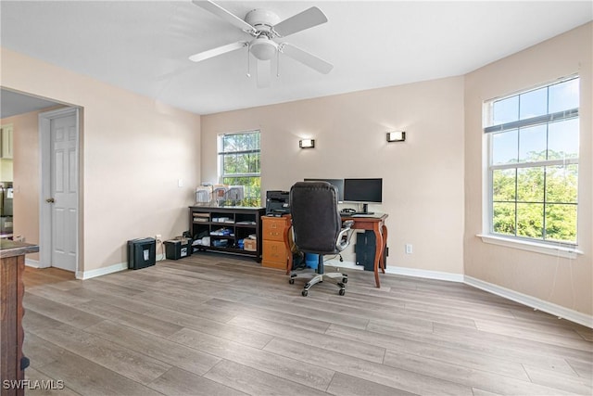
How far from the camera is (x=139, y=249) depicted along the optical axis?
383cm

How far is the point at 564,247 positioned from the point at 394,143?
6.84ft

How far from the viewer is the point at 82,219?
11.2ft

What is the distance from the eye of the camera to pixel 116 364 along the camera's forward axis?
1702 millimetres

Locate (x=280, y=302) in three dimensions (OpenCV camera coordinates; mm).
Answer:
(-166, 1072, 2670)

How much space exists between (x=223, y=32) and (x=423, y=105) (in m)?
2.64

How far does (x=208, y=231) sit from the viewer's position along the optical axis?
4980mm

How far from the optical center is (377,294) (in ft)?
9.47

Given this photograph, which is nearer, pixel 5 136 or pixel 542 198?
pixel 542 198

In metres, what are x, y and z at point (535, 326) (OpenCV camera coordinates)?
(2.01, 1.08, 2.20)

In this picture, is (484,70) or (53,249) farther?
(53,249)

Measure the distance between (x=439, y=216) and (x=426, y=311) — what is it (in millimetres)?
1440

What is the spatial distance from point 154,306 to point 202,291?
52 centimetres

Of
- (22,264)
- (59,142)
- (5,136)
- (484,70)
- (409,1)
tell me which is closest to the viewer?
(22,264)

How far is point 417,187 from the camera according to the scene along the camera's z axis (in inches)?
140

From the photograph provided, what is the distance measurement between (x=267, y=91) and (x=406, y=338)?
3.52 m

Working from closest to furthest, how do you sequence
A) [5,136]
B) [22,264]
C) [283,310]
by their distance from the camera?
1. [22,264]
2. [283,310]
3. [5,136]

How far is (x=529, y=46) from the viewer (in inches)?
104

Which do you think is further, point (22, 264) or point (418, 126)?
point (418, 126)

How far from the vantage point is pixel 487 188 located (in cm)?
312

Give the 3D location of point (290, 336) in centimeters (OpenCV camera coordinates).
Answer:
(-5, 108, 205)

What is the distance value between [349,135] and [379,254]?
184 cm

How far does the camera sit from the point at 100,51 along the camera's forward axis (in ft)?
9.09
